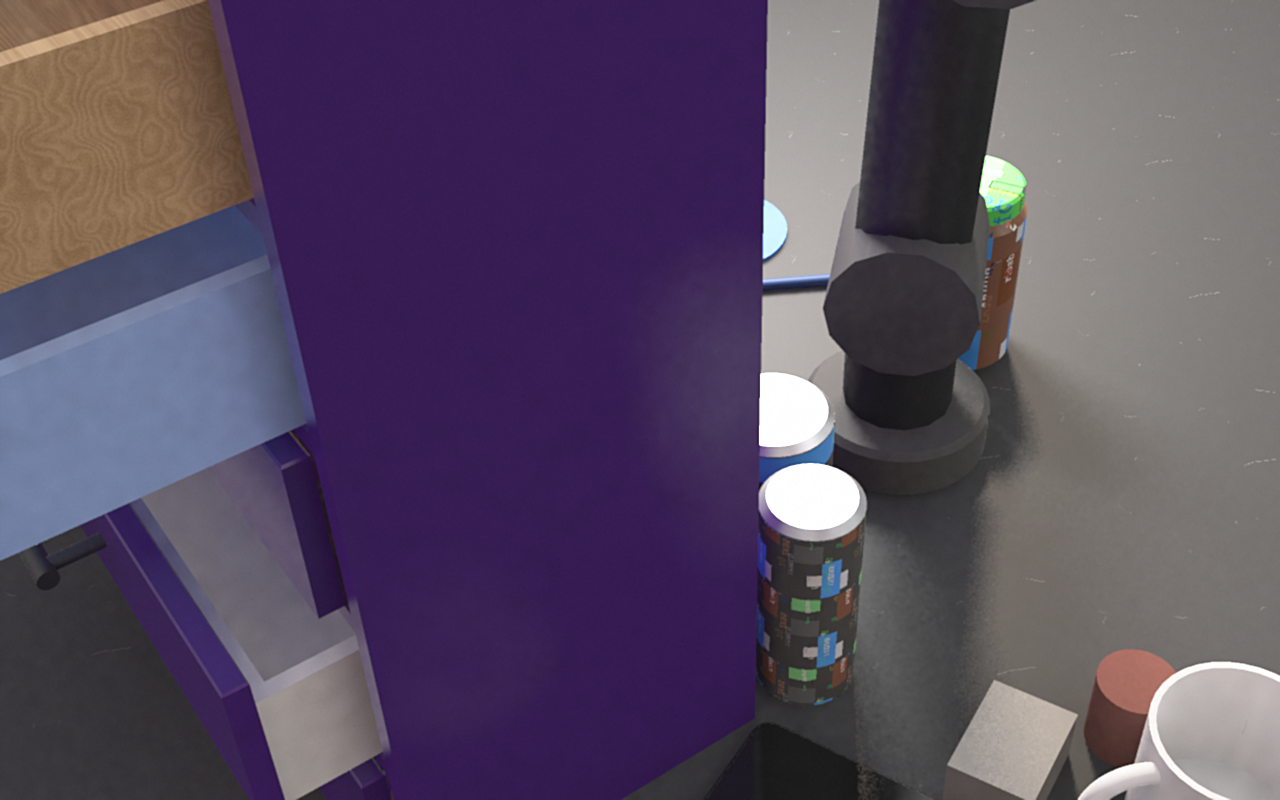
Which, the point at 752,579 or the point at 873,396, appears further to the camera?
the point at 873,396

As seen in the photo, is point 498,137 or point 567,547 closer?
point 498,137

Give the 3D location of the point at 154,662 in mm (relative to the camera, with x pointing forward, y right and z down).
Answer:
(892, -270, 146)

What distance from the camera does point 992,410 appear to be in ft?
3.361

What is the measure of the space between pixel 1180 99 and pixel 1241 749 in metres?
0.662

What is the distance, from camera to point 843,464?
0.966 metres

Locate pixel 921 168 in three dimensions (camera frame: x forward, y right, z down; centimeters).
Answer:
(84.0, 14.7, -12.1)

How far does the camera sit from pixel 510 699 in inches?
28.02

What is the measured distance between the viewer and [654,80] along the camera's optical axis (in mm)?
565

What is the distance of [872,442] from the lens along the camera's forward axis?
3.132 ft

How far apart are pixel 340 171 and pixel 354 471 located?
12.3 cm

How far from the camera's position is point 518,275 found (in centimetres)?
57.7

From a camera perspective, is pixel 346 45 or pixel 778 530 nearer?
pixel 346 45

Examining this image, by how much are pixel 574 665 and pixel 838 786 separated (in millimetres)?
168

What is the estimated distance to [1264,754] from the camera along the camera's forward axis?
0.792 m

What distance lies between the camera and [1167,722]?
787mm

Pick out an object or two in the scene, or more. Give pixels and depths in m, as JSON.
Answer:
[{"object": "can", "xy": [808, 583], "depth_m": 0.785}]

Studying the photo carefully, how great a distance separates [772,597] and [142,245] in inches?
13.66
